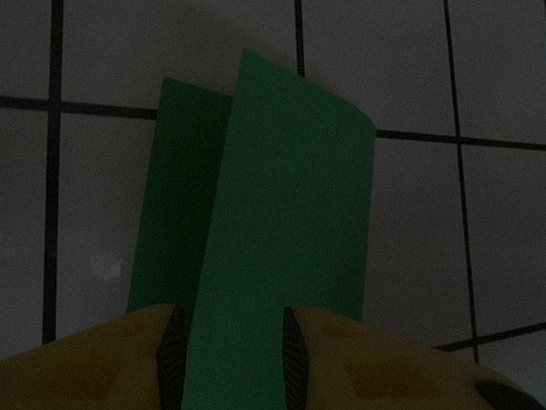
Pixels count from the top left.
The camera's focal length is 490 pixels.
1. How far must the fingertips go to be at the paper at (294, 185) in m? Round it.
~0.09 meters
